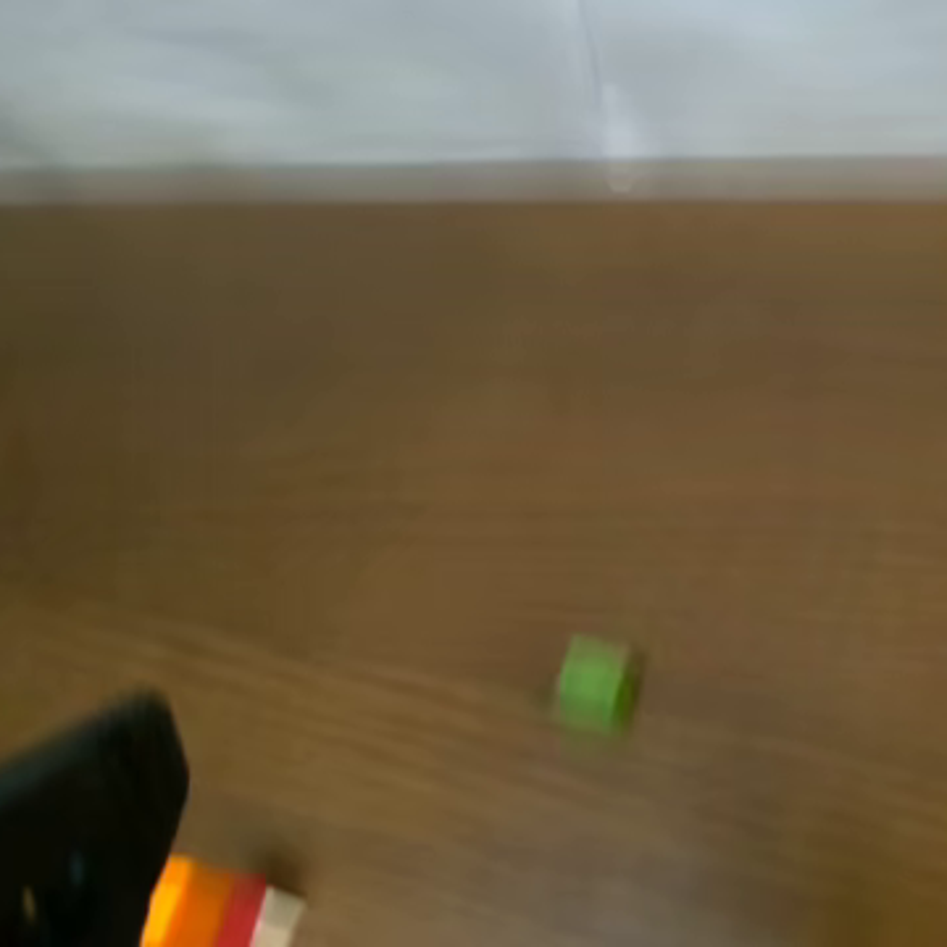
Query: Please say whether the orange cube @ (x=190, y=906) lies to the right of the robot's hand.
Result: No
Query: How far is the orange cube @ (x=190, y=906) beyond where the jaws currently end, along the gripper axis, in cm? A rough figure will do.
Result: 12cm forward.
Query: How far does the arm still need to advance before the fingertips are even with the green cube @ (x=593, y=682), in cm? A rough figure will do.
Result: Approximately 21cm.
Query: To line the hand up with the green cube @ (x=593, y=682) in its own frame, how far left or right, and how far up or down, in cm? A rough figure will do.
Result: 1cm left; 18cm down.
